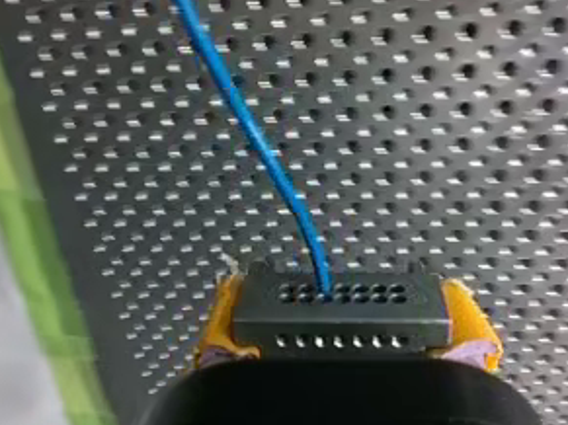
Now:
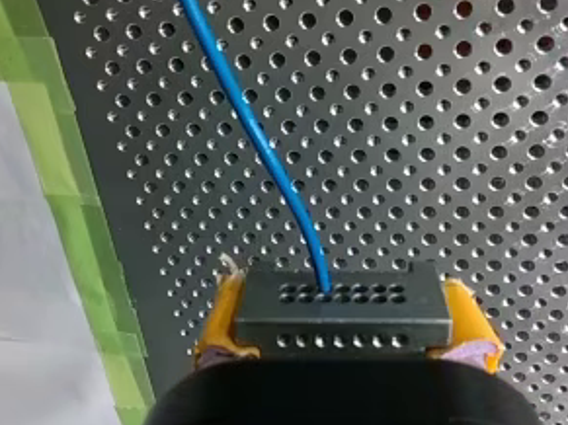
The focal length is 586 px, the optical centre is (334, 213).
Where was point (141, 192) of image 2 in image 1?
[81, 186]
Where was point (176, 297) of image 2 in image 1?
[122, 298]
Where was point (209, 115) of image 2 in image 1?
[152, 105]
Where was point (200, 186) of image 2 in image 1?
[144, 180]
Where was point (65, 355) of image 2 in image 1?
[13, 359]
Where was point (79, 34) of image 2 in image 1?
[6, 16]
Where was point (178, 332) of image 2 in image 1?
[125, 335]
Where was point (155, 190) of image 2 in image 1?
[97, 184]
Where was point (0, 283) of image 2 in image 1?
out of view
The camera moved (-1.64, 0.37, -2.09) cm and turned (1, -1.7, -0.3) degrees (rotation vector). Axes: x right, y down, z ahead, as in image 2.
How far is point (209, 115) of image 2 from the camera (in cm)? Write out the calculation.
In image 1: (152, 105)
Lens distortion: small
With the camera's turn undone = (152, 105) rotated by (-1, 1.7, 0.3) degrees = (172, 116)
Parallax in x = 172 - 209 = -37 px
Pixels from centre = 172 - 334 = -162 px
Depth = (focal length × move right - pixels from centre × move ahead) / parallax = (586 × (-1.64) - (-162) × (-2.09)) / (-37) = (-961.04 - 338.58) / (-37) = -1299.62 / (-37) = 35.1 cm
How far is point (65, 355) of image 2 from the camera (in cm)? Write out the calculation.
In image 1: (13, 359)
Lens distortion: small
With the camera's turn undone = (13, 359) rotated by (-1, 1.7, 0.3) degrees = (33, 366)
Parallax in x = 33 - 65 = -32 px
Pixels from centre = 33 - 334 = -301 px
Depth = (focal length × move right - pixels from centre × move ahead) / parallax = (586 × (-1.64) - (-301) × (-2.09)) / (-32) = (-961.04 - 629.09) / (-32) = -1590.13 / (-32) = 49.7 cm
